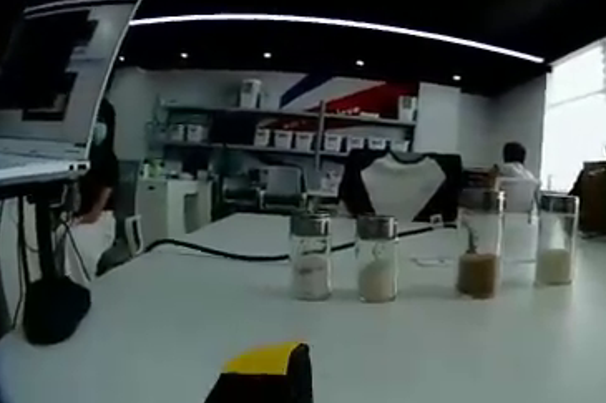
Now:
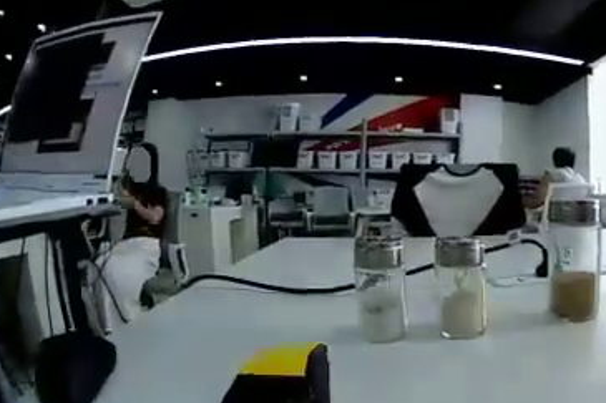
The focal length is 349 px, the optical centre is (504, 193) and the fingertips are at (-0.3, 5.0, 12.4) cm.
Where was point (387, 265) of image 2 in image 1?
[315, 233]
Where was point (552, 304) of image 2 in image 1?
[457, 281]
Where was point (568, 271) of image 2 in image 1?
[473, 252]
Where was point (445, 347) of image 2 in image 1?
[362, 309]
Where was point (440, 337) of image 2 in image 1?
[358, 300]
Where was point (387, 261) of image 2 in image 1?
[316, 230]
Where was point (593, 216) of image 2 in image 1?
[497, 205]
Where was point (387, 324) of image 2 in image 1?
[313, 284]
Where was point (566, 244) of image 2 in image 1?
[476, 230]
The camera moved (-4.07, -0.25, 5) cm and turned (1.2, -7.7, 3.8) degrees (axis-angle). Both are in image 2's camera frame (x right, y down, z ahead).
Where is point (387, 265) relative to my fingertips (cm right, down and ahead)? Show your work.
Match in image 1: (315, 233)
Lens distortion: too large to triangulate
Estimated depth ~ 26.9 cm
Right of the camera ~ -9.5 cm
Down from the camera ~ 5.8 cm
From the fingertips = (right, down, depth) - fingertips = (-9.5, 5.8, 26.9) - (-0.3, 5.0, 12.4) = (-9.2, 0.8, 14.5) cm
Would the fingertips close on that exact spot? no
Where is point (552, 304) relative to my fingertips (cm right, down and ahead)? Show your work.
Match in image 1: (457, 281)
Lens distortion: small
Without the rotation = (457, 281) rotated by (-1.2, 7.7, -3.8) degrees = (510, 289)
Parallax in x = 510 - 552 = -42 px
Pixels from centre = 510 - 504 = 6 px
Depth = (focal length * move right - pixels from centre * move ahead) / parallax = (349 * (-4.07) - 6 * 5) / (-42) = (-1420.43 - 30) / (-42) = -1450.43 / (-42) = 34.5 cm
Right of the camera ~ 4.9 cm
Down from the camera ~ 11.4 cm
From the fingertips = (right, down, depth) - fingertips = (4.9, 11.4, 34.5) - (-0.3, 5.0, 12.4) = (5.2, 6.4, 22.1) cm
Would the fingertips close on that exact spot? no
